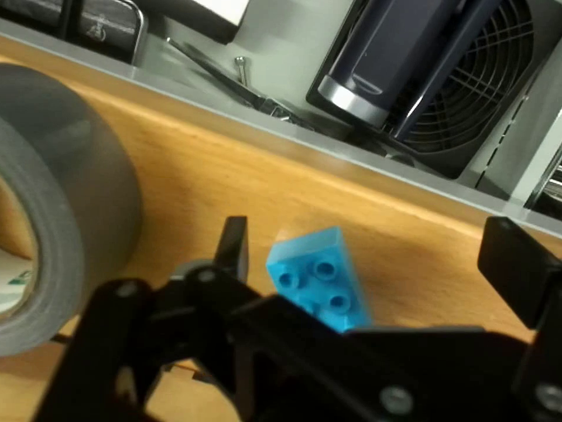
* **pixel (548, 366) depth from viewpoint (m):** 0.073
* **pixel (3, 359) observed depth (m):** 0.202
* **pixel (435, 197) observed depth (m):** 0.197
